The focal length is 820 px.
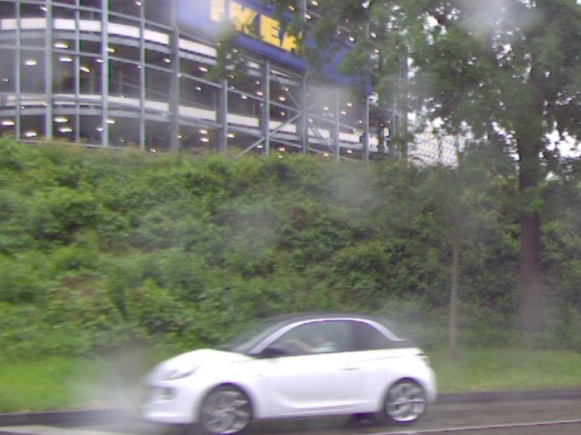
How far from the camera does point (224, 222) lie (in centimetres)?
2538

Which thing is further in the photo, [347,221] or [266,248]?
[347,221]

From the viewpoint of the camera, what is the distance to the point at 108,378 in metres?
14.3

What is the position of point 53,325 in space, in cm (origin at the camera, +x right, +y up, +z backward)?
(-469, -216, -1805)

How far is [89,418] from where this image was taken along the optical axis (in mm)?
11973

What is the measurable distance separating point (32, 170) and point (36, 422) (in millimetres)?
15368

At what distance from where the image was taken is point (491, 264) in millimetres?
26210

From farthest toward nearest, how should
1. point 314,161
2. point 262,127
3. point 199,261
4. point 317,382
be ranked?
point 262,127
point 314,161
point 199,261
point 317,382

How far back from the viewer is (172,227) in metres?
24.8

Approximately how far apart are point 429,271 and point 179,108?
42979 millimetres

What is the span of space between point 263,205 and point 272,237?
4.16 ft

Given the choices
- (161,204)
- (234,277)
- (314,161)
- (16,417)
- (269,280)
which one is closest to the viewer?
(16,417)

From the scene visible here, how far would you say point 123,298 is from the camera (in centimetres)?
1879

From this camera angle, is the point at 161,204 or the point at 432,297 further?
the point at 161,204

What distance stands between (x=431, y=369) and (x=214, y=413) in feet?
9.31

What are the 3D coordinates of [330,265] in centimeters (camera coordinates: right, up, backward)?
(122, -136, -2478)

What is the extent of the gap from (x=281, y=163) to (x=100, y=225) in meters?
7.52

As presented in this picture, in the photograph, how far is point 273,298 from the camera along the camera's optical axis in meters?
20.8

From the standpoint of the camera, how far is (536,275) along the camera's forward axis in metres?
22.9

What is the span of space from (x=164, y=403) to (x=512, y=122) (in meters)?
8.86

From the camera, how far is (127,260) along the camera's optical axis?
2151 centimetres

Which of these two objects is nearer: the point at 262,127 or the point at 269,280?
the point at 269,280

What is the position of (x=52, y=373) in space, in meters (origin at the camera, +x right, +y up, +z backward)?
(-3.95, -2.59, -15.07)
